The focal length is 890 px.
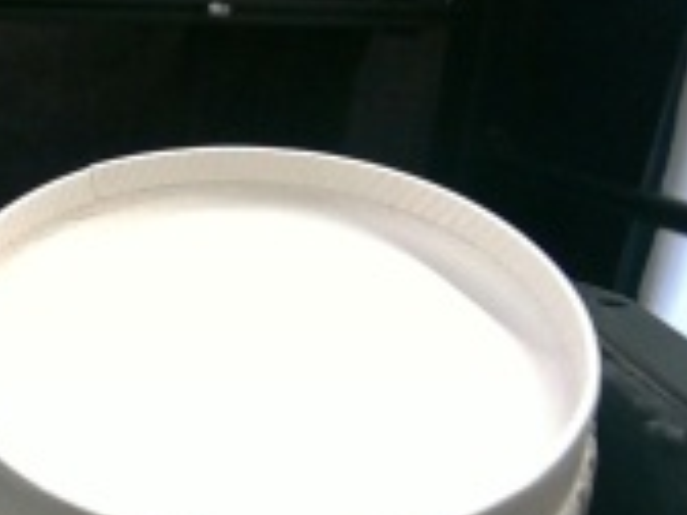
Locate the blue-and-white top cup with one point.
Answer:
(267, 467)

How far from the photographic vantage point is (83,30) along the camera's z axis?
1.224 meters

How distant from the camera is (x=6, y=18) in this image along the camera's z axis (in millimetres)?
1076

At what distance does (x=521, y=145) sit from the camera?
1610mm

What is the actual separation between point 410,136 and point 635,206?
0.405 metres

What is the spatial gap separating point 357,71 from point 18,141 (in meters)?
0.583

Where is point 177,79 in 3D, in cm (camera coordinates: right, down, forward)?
(-25.3, -27.1, 133.7)

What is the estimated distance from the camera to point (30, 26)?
1.178 metres

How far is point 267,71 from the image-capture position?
1.421 m

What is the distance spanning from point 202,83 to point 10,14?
0.352 m

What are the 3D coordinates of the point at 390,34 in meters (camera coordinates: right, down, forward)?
(0.070, -0.369, 1.529)

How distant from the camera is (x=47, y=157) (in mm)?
1258

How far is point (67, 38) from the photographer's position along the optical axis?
1214 mm

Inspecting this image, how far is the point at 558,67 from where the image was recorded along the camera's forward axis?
1.551m

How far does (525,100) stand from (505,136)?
0.072 metres
